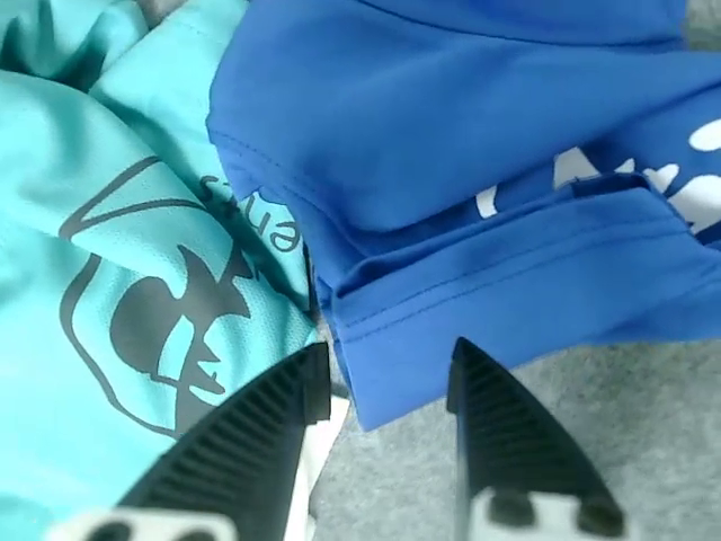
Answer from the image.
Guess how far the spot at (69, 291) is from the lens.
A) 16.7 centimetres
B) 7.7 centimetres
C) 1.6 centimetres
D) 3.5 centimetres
A) 16.7 centimetres
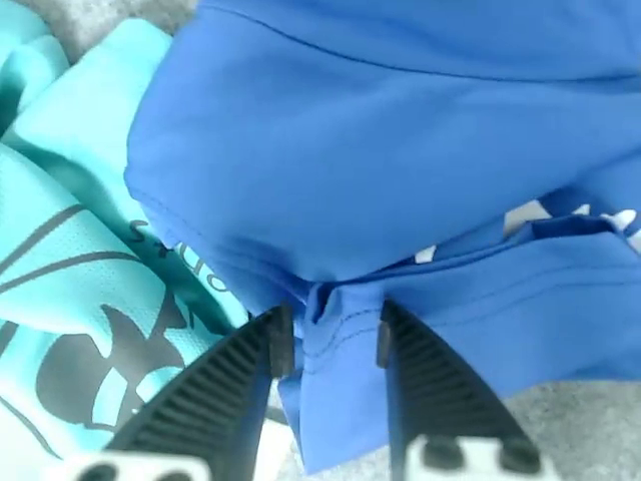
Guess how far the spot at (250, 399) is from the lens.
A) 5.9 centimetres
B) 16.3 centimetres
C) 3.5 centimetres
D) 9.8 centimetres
D) 9.8 centimetres
